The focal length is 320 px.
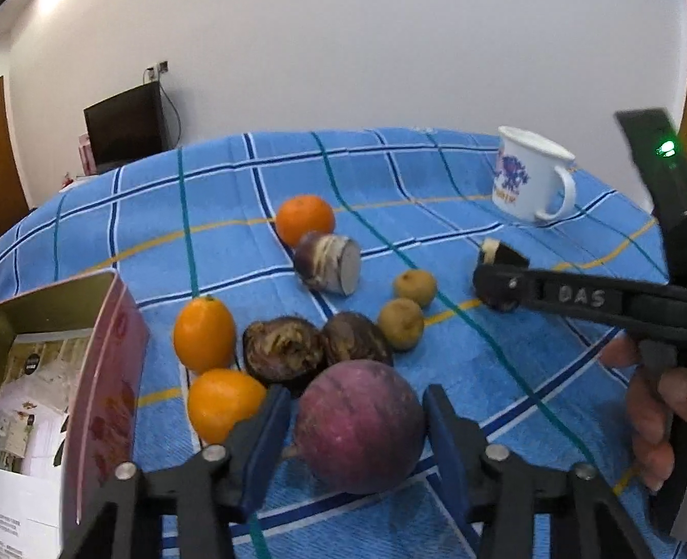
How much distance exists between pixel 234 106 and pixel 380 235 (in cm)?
140.4

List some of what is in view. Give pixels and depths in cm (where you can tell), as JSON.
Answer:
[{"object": "blue plaid cloth", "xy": [466, 193], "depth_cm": 36.3}, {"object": "oranges", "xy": [204, 334], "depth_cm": 13.9}, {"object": "open pink tin", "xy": [57, 372]}, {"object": "round purple fruit", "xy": [358, 426], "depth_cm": 8.9}]

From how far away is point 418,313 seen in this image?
166 mm

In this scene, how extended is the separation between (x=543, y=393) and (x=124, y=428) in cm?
22.5

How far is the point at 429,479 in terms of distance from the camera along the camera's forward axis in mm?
109

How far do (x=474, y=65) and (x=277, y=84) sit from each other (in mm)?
817

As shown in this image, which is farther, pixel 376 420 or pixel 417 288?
pixel 417 288

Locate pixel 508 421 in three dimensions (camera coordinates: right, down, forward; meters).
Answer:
(0.084, 0.070, 0.131)

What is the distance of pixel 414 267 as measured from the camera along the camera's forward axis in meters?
0.23

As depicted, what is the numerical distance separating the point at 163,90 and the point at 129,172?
1561 millimetres

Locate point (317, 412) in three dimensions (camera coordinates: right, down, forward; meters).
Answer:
(-0.009, 0.043, 0.096)

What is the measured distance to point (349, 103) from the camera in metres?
1.16

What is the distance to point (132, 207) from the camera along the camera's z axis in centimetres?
25.6

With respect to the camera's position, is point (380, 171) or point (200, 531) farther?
point (380, 171)

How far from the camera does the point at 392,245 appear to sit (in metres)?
0.25

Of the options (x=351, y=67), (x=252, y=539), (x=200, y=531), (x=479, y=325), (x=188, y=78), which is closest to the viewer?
(x=200, y=531)

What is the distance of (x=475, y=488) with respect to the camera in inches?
2.35

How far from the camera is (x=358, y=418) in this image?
9.0cm
